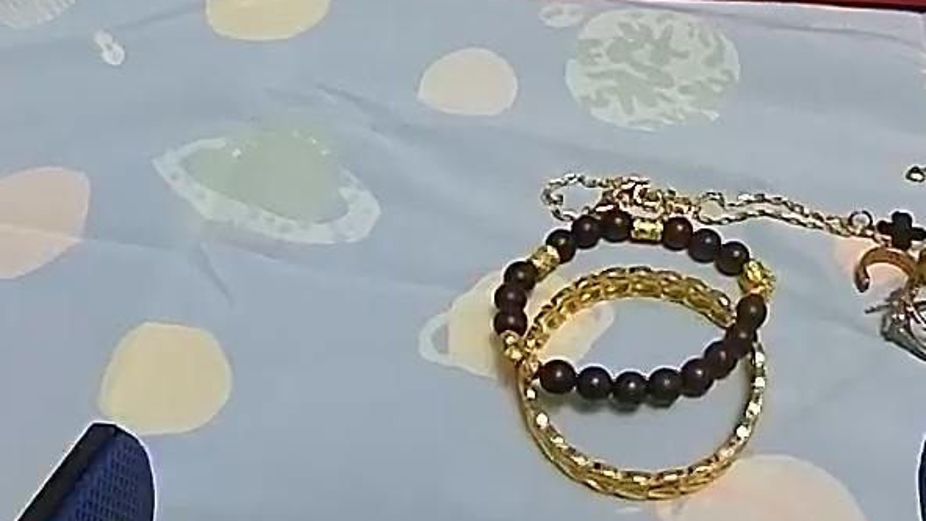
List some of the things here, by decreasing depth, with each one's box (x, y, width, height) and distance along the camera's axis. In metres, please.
- dark beaded bracelet: [493, 202, 278, 206]; 0.233 m
- gold bangle bracelet: [499, 266, 267, 235]; 0.223 m

